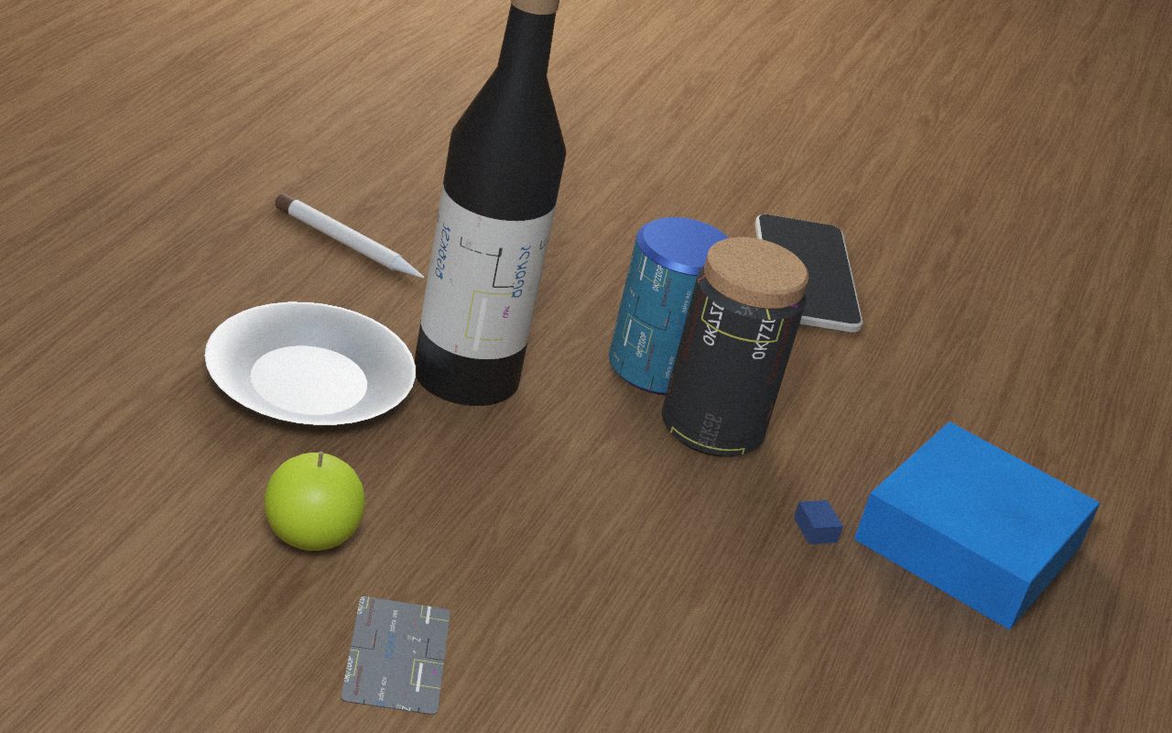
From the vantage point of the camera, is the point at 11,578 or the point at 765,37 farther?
the point at 765,37

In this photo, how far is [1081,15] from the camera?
6.837 feet

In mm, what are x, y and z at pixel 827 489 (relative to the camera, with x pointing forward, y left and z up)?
(1231, -167, -85)

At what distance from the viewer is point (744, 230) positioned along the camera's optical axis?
4.952 feet

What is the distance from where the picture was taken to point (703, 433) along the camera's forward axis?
1222mm

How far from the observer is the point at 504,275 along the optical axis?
1174 mm

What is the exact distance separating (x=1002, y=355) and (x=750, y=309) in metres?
0.341

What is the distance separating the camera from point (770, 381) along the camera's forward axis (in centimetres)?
120.5

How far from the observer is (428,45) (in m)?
1.689

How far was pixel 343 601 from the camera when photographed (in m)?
1.051

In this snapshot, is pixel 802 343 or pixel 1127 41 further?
pixel 1127 41

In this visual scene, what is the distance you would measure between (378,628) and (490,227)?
0.899 feet

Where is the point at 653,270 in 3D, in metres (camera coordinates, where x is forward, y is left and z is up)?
(1.233, -0.047, 0.066)

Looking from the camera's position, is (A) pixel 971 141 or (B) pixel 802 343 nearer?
(B) pixel 802 343

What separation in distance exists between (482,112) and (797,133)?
0.618 m

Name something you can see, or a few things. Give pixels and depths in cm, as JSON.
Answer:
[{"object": "box", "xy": [976, 523], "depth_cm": 116.0}, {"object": "phone", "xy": [823, 268], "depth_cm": 146.5}]

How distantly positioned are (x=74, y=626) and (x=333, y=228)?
45.9 centimetres

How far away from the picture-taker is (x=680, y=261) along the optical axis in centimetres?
122.8
